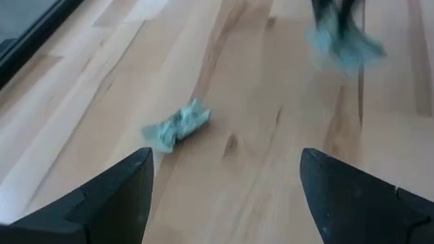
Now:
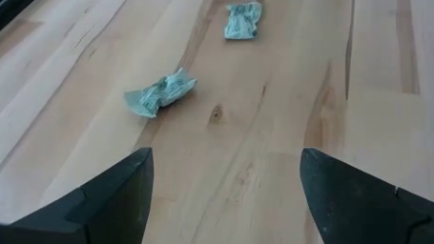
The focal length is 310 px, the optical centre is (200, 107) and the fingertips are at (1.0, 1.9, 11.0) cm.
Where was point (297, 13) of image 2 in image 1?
[307, 36]
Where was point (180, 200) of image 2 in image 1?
[200, 235]
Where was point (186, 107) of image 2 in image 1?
[202, 139]
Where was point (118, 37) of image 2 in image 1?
[133, 70]
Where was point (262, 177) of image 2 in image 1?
[279, 209]
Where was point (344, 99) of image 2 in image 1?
[359, 124]
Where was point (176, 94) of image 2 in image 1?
[192, 127]
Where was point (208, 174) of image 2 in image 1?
[226, 208]
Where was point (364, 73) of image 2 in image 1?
[379, 97]
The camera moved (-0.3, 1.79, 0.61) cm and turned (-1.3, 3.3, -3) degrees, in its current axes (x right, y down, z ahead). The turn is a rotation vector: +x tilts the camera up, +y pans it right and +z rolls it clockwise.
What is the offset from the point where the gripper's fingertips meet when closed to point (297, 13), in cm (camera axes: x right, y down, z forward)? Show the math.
Same point in image 1: (307, 36)
Lens distortion: small
Without the rotation = (307, 36) rotated by (1.3, -3.3, 3) degrees = (292, 35)
Disparity in y = 35 - 13 = 22 px
Pixels from centre = 35 - 107 = -72 px
Depth = (focal length * move down - pixels from centre * move ahead) / disparity = (310 * 1.79 - (-72) * 0.61) / 22 = (554.9 - (-43.92)) / 22 = 598.82 / 22 = 27.2 cm
Right of the camera = (x - centre x) * depth / focal length = (297 - 200) * 27.2 / 310 = 8.5 cm
Down from the camera = (y - centre y) * depth / focal length = (13 - 107) * 27.2 / 310 = -8.2 cm
Offset = (right, down, depth) - fingertips = (8.5, -8.2, 27.2) - (1.0, 1.9, 11.0) = (7.5, -10.1, 16.2) cm
Between the fingers? no
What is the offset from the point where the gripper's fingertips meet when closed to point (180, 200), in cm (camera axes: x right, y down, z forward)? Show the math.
Same point in image 1: (200, 235)
Lens distortion: small
Without the rotation = (200, 235) rotated by (1.3, -3.3, 3) degrees = (176, 226)
Disparity in y = 226 - 200 = 26 px
Pixels from centre = 226 - 107 = 119 px
Depth = (focal length * move down - pixels from centre * move ahead) / disparity = (310 * 1.79 - 119 * 0.61) / 26 = (554.9 - 72.59) / 26 = 482.31 / 26 = 18.6 cm
Right of the camera = (x - centre x) * depth / focal length = (180 - 200) * 18.6 / 310 = -1.2 cm
Down from the camera = (y - centre y) * depth / focal length = (200 - 107) * 18.6 / 310 = 5.6 cm
Offset = (right, down, depth) - fingertips = (-1.2, 5.6, 18.6) - (1.0, 1.9, 11.0) = (-2.2, 3.7, 7.6) cm
Between the fingers? no
